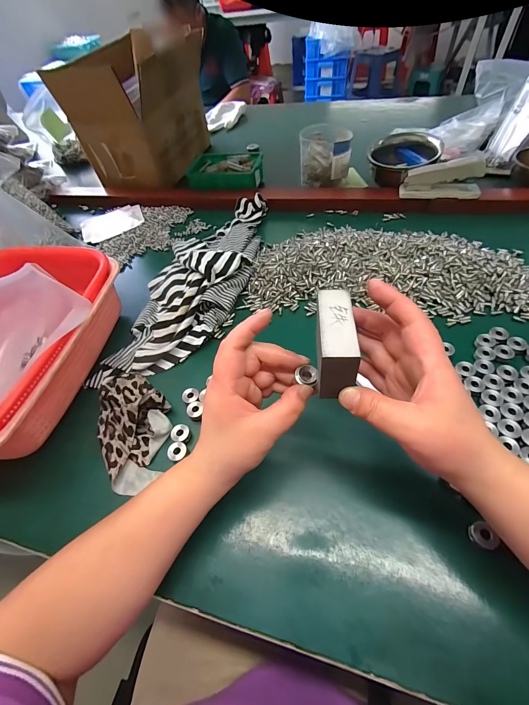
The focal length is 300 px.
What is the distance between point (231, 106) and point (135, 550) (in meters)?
1.131

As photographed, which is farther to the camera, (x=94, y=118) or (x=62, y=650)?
(x=94, y=118)

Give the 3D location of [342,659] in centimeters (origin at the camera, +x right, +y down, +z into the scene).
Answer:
(5.7, 22.3, 22.1)

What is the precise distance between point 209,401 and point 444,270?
0.379 meters

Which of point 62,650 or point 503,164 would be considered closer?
point 62,650

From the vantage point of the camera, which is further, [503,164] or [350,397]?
[503,164]

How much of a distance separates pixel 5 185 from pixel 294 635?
78.0cm

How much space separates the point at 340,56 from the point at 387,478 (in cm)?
283.6

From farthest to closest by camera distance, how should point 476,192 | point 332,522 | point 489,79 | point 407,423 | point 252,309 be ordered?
point 489,79 > point 476,192 > point 252,309 > point 332,522 > point 407,423

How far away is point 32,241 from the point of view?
479mm

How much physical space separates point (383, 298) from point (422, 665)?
0.261 meters

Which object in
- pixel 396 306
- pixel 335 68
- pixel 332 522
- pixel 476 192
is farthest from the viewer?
pixel 335 68

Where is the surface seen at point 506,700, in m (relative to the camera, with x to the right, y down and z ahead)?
(0.161, 0.231, 0.202)

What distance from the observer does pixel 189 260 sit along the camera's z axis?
1.499ft

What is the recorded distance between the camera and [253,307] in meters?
0.443

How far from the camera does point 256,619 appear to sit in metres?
0.238

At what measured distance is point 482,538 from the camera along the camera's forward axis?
24.6 centimetres

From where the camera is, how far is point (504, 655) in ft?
0.706

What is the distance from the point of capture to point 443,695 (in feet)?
0.673

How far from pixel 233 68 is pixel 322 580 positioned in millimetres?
2139

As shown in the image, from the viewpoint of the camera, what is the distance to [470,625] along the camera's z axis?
8.85 inches

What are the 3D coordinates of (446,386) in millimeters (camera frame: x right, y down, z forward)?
(120, 22, 200)

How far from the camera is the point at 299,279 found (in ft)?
1.492
